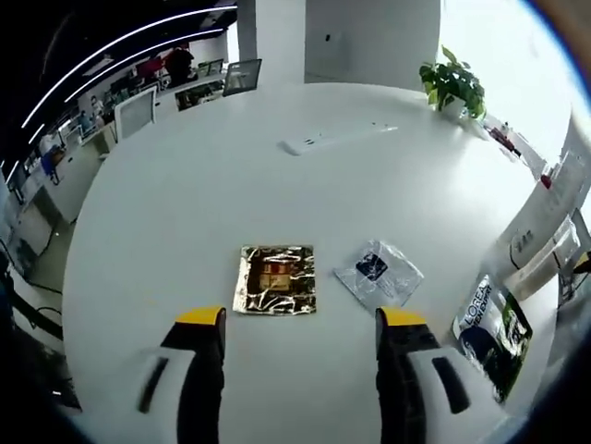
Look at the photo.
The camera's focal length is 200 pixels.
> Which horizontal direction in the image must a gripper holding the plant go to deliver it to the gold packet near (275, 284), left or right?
left
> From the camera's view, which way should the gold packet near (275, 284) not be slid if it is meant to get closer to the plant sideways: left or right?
left
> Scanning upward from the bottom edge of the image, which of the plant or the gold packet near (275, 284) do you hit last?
the plant
